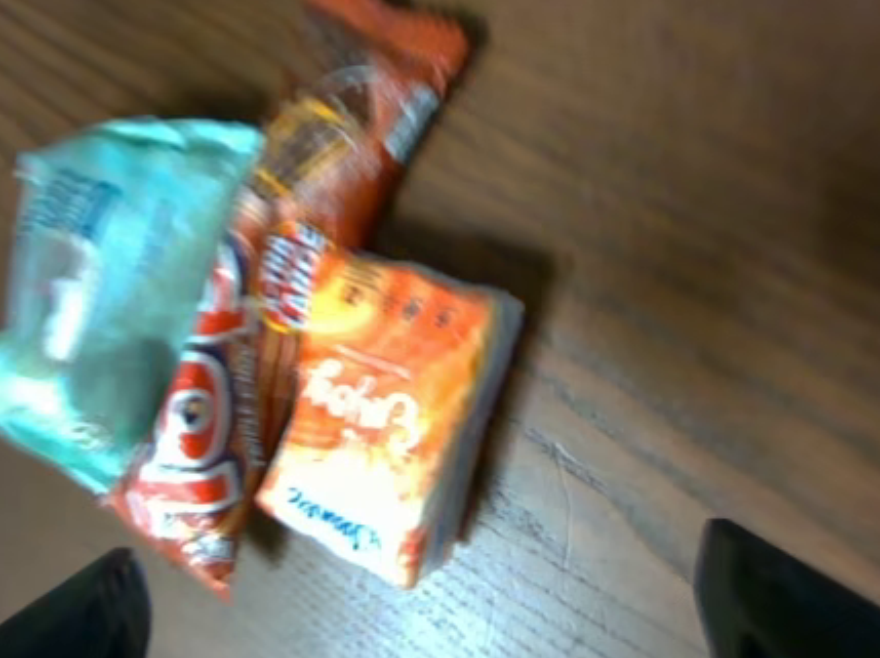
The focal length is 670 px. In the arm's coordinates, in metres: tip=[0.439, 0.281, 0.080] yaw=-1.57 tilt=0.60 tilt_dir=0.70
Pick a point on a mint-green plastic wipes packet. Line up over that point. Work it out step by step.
Mint-green plastic wipes packet: at (130, 189)
Where the gripper would land: (538, 490)
Gap right in the picture ≈ -0.104 m
Gap up in the picture ≈ 0.080 m
Picture right, in the arm's axes = (cos(yaw), sin(yaw)) = (cos(-1.57), sin(-1.57)) = (0.001, -1.000)
Picture up, in the arm's axes = (-sin(yaw), cos(yaw)) = (1.000, 0.001)
Move = gap right * picture right + gap up * picture up = -0.104 * (0.001, -1.000) + 0.080 * (1.000, 0.001) = (0.080, 0.104) m
Goal = tip + move = (0.439, 0.281) + (0.080, 0.104) = (0.519, 0.385) m
Distance to move = sqrt(0.080^2 + 0.104^2) = 0.131 m
Lined up to begin with (within 0.02 m)? 0.131 >= 0.02, so no
